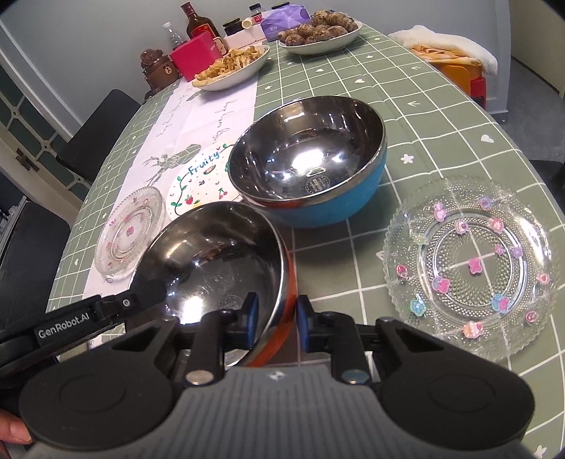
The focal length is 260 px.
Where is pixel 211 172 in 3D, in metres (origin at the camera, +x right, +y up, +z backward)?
(-0.088, 0.085, -0.330)

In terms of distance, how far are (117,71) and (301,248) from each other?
1.13 metres

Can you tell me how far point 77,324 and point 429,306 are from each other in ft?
0.70

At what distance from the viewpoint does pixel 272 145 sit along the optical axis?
233 millimetres

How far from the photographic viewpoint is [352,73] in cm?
35.4

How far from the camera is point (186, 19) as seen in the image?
0.66 m

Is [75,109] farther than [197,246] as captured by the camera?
Yes

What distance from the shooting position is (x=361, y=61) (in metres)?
0.37

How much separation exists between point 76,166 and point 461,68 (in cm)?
117.1

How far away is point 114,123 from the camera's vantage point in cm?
71.0

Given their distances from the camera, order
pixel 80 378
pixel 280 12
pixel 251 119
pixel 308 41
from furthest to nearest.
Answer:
pixel 280 12, pixel 308 41, pixel 251 119, pixel 80 378

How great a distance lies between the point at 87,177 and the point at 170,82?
0.46 metres

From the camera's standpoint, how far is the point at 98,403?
39 millimetres

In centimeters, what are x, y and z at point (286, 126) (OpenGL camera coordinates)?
(0.7, 10.3, -23.0)

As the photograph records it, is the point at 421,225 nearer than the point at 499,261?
No

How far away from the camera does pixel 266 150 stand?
0.761ft

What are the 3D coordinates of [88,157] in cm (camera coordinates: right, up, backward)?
(-56.4, 23.9, -61.0)

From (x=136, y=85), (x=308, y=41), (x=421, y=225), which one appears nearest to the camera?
(x=421, y=225)

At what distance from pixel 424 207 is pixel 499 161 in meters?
0.11

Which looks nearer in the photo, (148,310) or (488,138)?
(148,310)

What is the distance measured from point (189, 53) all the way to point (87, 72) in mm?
609

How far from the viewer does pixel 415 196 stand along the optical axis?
0.21 m

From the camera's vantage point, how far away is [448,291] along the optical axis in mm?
157
